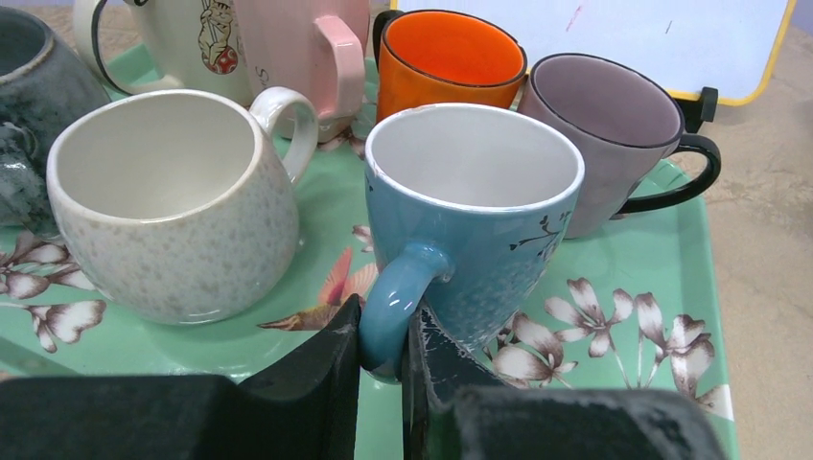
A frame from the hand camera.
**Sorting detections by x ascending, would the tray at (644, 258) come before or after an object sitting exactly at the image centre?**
after

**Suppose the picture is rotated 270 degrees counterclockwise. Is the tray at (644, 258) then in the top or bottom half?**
bottom

